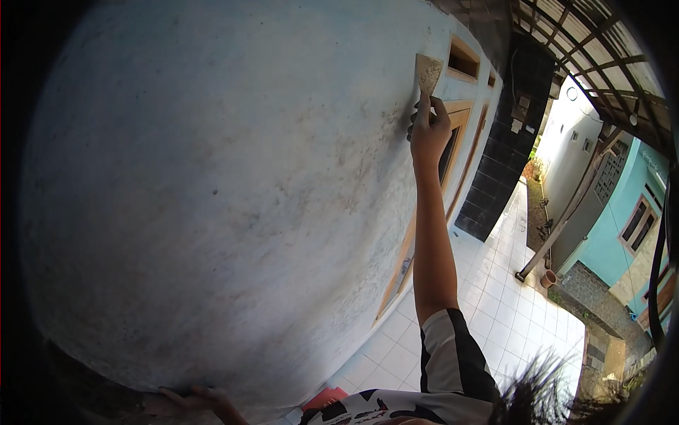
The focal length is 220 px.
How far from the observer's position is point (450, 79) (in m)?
0.447

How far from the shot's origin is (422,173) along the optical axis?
0.336m

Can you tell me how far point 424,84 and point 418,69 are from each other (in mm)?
29

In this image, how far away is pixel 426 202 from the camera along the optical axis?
13.62 inches

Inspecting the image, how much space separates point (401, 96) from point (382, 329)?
7.126 ft

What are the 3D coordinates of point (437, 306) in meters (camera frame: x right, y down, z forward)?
(0.152, 0.157, 0.339)

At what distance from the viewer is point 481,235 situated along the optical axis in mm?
2983

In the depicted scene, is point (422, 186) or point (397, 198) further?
point (397, 198)

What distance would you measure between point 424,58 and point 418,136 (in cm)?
14.7

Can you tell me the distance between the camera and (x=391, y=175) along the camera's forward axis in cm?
43.2

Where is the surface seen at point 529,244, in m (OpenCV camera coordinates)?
(3.337, 0.499, 3.027)

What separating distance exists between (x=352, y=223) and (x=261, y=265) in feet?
0.637

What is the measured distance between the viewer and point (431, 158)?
1.061ft

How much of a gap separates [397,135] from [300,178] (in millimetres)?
212

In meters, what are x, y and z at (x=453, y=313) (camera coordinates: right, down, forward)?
(0.178, 0.168, 0.325)

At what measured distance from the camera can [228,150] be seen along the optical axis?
151mm

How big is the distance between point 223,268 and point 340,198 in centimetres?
19.6

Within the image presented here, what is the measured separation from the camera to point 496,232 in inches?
128.49

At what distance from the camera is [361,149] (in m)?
0.306
